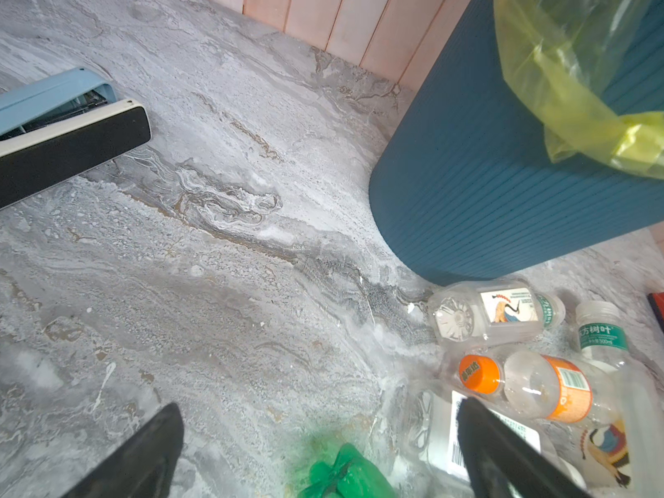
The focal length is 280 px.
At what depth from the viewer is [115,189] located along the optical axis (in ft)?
0.780

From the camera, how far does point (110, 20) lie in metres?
0.314

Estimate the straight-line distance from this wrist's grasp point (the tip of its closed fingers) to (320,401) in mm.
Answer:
152

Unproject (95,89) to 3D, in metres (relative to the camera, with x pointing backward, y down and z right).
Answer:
(-0.236, -0.128, -0.205)

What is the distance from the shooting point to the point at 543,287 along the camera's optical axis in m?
0.406

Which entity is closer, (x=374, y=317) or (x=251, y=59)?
(x=374, y=317)

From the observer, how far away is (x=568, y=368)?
27.3 centimetres

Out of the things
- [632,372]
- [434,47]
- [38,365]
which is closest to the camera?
[38,365]

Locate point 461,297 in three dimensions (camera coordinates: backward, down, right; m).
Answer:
(-0.267, 0.043, 0.121)

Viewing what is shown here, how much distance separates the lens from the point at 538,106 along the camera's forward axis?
162 mm

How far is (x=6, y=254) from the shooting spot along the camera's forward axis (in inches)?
7.49

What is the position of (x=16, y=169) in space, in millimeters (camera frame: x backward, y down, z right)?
(-190, -53, -224)

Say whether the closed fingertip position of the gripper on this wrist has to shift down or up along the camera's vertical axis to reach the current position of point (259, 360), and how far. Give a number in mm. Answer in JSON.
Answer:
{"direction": "down", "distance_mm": 32}

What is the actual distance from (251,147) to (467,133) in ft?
0.713

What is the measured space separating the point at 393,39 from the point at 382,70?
4.5 cm

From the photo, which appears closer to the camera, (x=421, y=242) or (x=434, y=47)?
(x=421, y=242)

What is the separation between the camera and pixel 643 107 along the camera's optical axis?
143 millimetres

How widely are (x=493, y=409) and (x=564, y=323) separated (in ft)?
0.767

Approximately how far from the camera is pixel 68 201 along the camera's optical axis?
220 millimetres

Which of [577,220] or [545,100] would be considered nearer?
[545,100]

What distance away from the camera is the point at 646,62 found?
0.443 ft

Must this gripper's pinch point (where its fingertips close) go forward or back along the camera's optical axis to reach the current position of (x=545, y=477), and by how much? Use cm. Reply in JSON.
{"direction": "back", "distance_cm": 3.0}

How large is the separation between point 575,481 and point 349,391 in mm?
204

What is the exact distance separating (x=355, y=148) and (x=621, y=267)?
51.7 cm

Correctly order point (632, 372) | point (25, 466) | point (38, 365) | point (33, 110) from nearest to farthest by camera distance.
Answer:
point (25, 466) < point (38, 365) < point (33, 110) < point (632, 372)

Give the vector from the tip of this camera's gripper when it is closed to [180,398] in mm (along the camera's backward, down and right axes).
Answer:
(-102, 47, -105)

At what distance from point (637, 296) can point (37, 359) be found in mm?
775
